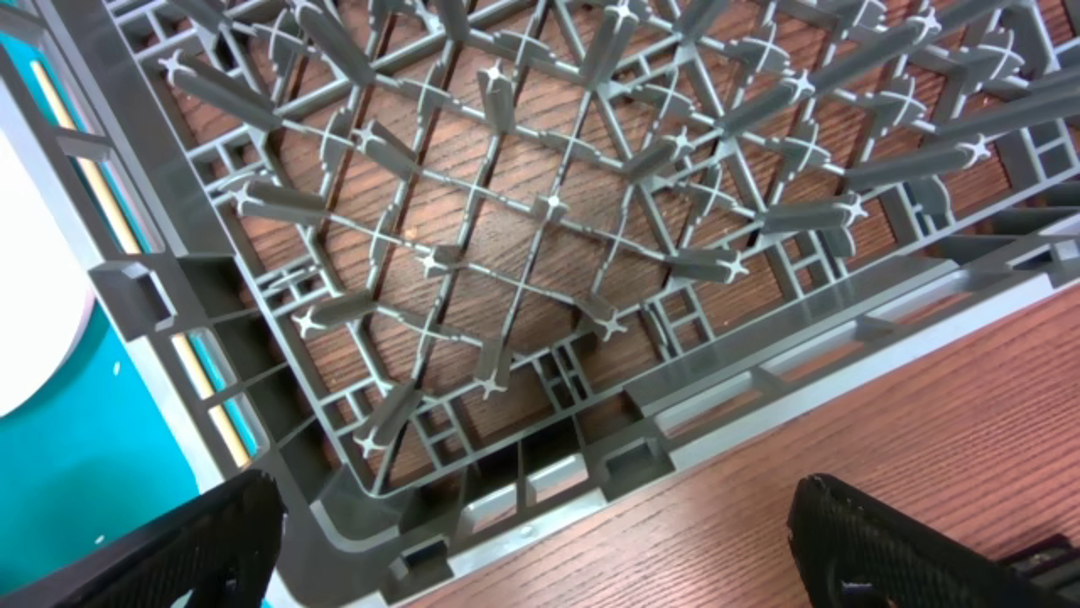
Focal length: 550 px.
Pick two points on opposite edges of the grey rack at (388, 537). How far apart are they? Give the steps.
Real size ~ 35.2 cm
Edge pixels: (102, 302), (1036, 302)
Size in pixels = 1036 - 102 = 934 px
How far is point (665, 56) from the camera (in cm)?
28.0
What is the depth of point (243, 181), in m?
0.273
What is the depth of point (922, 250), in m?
0.285
